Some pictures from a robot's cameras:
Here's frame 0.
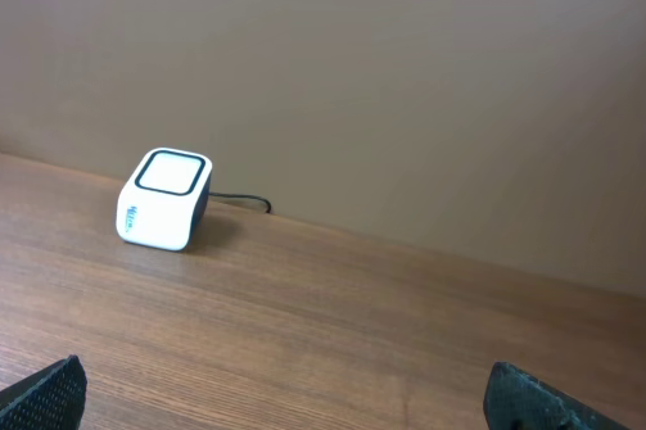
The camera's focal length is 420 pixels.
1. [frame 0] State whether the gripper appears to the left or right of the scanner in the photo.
Right.
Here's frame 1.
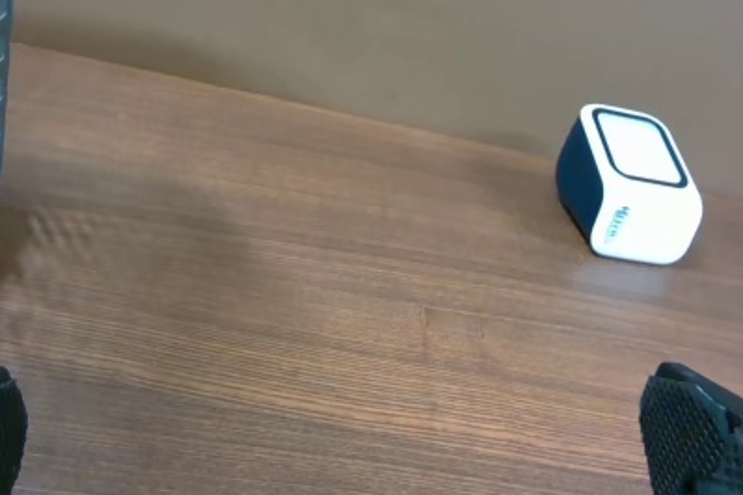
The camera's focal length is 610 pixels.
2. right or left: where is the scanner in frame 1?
Right.
